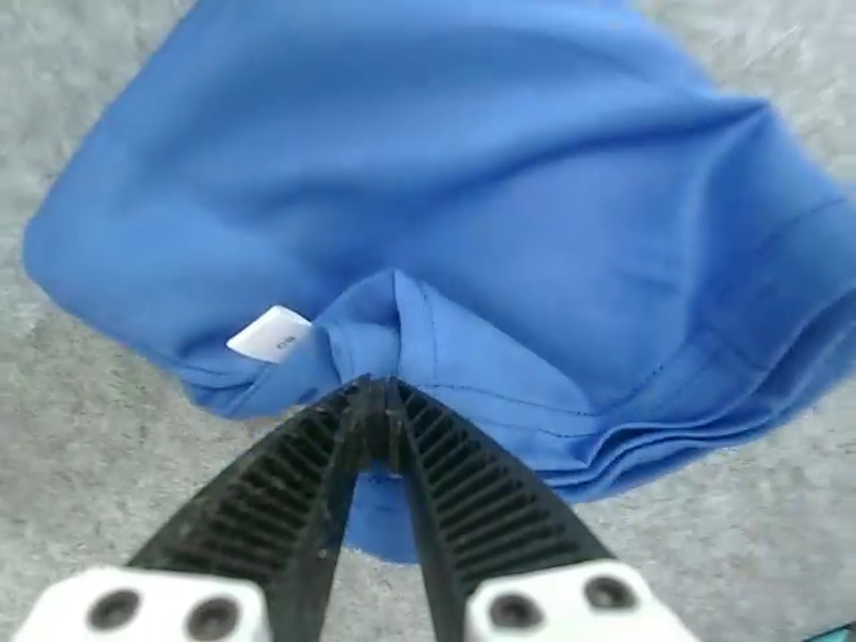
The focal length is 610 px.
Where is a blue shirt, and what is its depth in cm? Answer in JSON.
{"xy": [442, 175], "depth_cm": 15.6}
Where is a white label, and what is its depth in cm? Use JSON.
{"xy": [270, 336], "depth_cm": 16.5}
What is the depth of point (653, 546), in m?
0.21
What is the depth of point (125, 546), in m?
0.21
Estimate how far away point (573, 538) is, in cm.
8.7
